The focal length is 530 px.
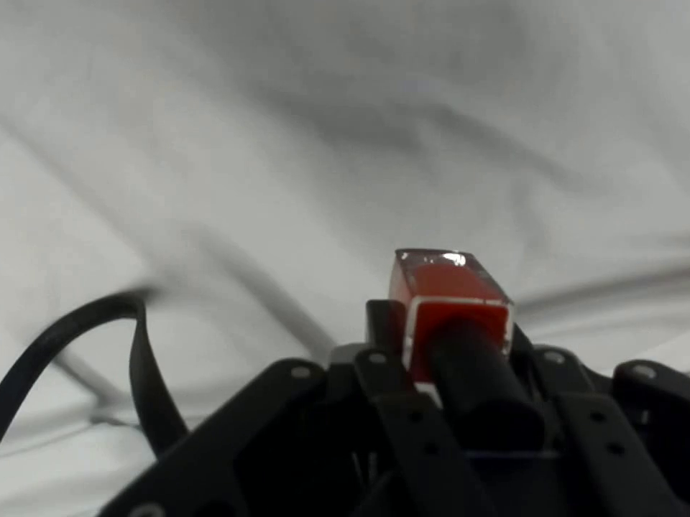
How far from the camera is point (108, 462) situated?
0.346 metres

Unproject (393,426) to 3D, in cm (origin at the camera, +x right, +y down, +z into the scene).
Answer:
(0.9, 3.0, 9.4)

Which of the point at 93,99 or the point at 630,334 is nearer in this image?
the point at 93,99

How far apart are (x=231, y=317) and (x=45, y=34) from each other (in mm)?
165

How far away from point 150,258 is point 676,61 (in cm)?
27.1

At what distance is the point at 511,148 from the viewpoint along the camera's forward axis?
0.827 ft

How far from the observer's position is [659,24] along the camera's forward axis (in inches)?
8.97

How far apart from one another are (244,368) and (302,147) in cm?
13.7

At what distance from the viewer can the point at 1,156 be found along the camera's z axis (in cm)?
26.4

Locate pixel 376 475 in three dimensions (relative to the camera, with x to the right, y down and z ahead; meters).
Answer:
(0.006, 0.042, 0.101)

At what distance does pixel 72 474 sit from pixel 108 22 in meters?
0.287

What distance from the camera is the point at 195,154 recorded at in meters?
0.261

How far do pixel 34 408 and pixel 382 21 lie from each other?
30.7 centimetres

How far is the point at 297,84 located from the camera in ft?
0.802

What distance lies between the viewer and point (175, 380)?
1.042 ft

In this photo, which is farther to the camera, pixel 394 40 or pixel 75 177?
pixel 75 177

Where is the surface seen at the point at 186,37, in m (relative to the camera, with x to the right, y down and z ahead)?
(-0.071, -0.100, 0.238)

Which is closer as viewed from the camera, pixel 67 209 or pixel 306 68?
pixel 306 68

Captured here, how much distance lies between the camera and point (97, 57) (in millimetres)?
243

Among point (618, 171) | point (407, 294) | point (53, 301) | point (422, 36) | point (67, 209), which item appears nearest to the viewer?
point (407, 294)

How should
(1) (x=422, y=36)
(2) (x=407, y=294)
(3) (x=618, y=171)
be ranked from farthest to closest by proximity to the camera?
(3) (x=618, y=171) → (1) (x=422, y=36) → (2) (x=407, y=294)

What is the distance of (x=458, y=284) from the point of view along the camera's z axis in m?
0.146

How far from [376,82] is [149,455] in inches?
10.75
